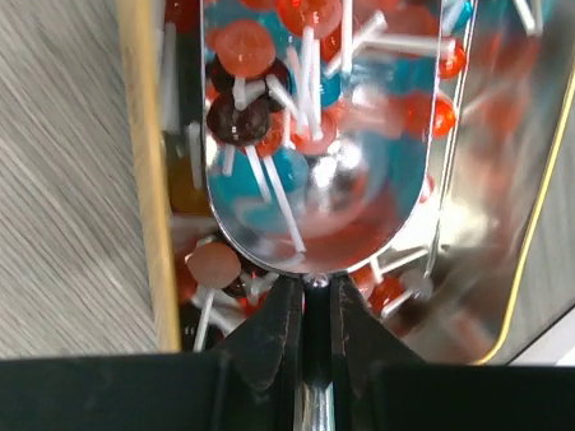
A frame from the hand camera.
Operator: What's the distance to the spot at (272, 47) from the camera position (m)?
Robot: 0.127m
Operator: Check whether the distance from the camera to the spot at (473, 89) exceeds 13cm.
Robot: yep
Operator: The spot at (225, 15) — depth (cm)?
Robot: 12.8cm
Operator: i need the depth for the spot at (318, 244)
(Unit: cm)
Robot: 13.5cm
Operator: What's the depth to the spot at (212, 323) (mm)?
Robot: 167mm
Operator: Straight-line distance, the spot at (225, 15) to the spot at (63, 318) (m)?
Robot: 0.105m
